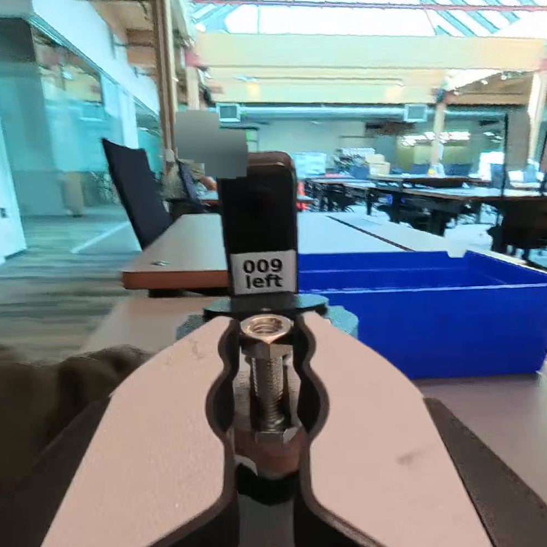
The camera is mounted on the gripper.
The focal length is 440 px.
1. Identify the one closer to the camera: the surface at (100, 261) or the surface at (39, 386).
the surface at (39, 386)
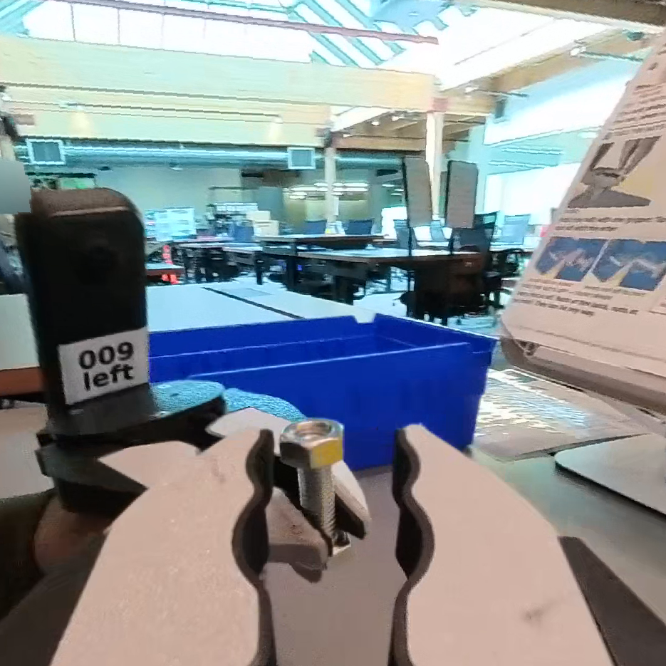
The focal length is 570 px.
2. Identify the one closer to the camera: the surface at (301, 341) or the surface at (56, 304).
the surface at (56, 304)
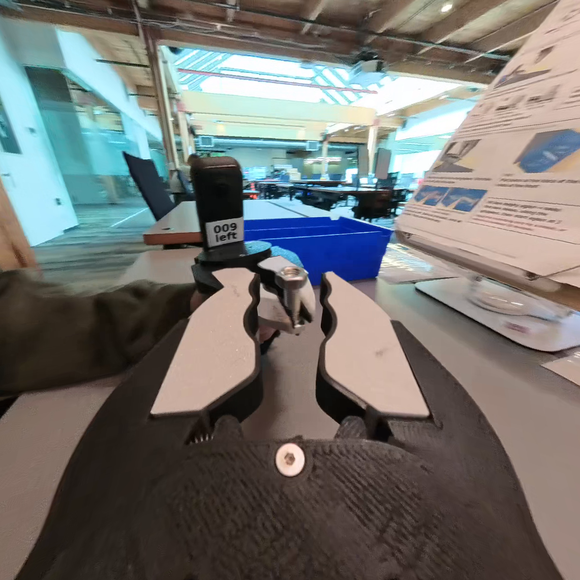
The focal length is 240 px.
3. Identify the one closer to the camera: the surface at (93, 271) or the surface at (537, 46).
the surface at (537, 46)
